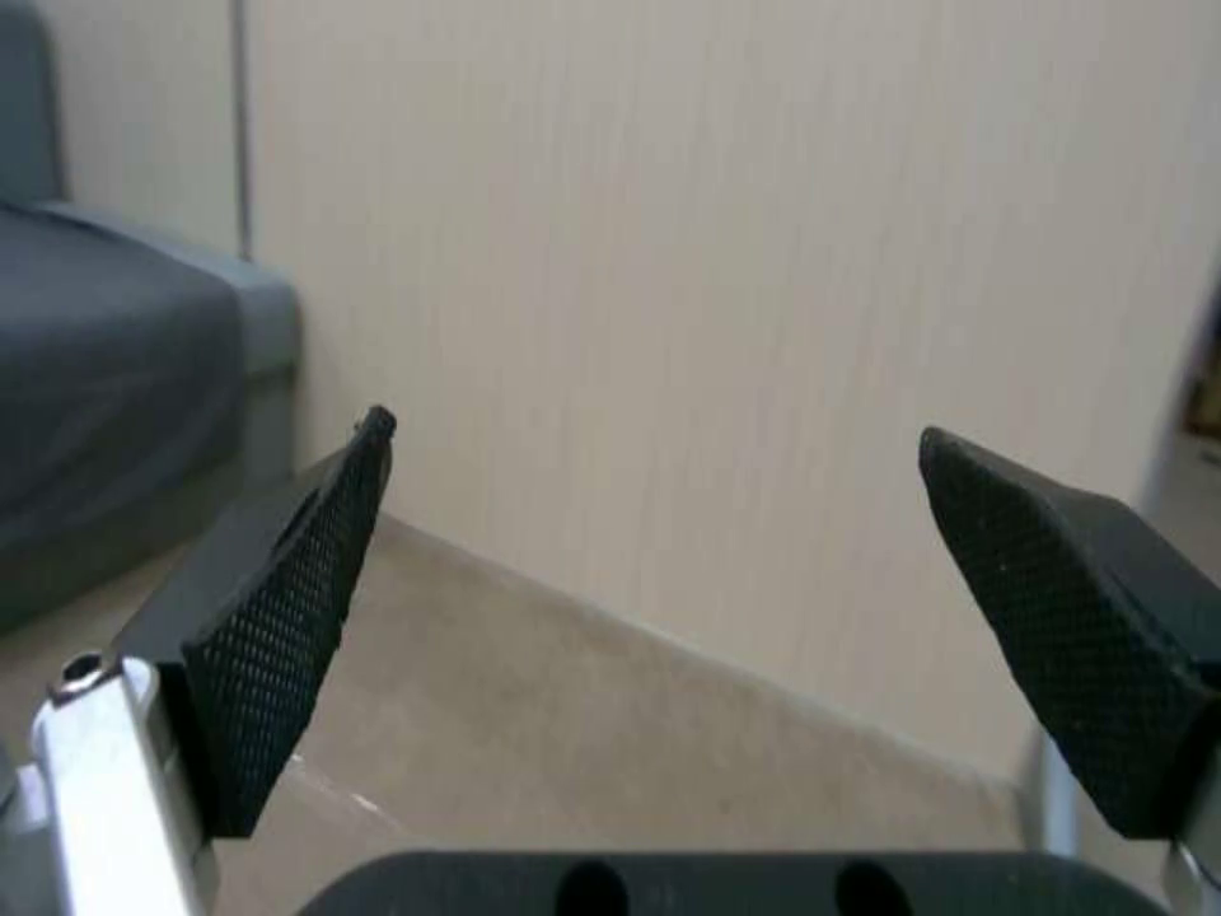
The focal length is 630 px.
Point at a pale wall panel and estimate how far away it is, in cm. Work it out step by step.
Pixel: (712, 318)
Edge pixels: (310, 389), (1177, 389)
Span in pixels = 1177 − 310 = 867 px
Real span ≈ 121.9 cm
Distance from the camera = focal length × real span ÷ span in pixels = 630 × 121.9 ÷ 867 = 88.6 cm
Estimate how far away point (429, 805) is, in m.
0.66
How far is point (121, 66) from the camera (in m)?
1.07
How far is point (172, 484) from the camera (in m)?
0.87
